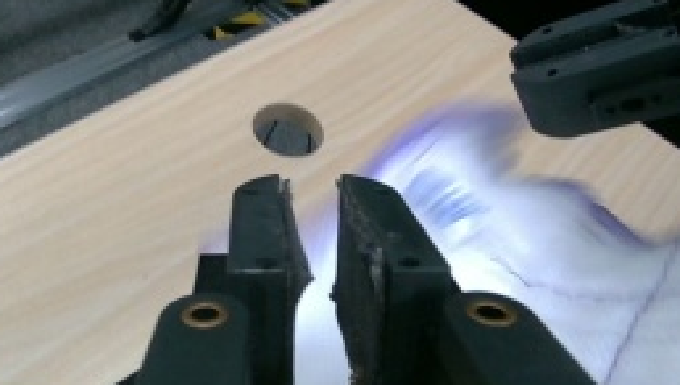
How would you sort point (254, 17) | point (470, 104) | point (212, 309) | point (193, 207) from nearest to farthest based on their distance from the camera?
point (212, 309) → point (193, 207) → point (470, 104) → point (254, 17)

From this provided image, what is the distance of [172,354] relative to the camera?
60mm

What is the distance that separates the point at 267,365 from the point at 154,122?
313mm

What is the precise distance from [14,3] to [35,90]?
11.95 inches

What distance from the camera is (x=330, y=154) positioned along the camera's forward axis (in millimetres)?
384

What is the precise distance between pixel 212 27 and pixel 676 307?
1381 millimetres

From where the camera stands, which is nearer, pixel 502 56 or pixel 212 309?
pixel 212 309

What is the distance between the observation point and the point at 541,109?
0.546 feet

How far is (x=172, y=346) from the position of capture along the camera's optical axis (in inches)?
2.38

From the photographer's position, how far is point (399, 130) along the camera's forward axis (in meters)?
0.42

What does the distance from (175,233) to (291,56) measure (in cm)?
18.2

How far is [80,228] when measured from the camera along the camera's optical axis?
0.30 m

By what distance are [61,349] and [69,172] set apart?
0.11 m

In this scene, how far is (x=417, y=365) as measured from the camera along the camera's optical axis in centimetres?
7.4

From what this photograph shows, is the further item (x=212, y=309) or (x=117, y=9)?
(x=117, y=9)

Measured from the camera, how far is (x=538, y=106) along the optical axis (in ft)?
0.55

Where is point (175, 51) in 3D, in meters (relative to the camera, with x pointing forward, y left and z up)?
(1.311, 0.391, 0.334)

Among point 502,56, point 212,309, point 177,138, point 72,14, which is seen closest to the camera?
point 212,309

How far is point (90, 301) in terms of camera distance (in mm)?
278

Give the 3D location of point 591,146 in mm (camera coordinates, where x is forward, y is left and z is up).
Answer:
(464, -190, 36)

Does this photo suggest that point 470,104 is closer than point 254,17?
Yes

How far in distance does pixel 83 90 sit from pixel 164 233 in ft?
3.27

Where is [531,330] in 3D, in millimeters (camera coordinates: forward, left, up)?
(67, -21, -15)
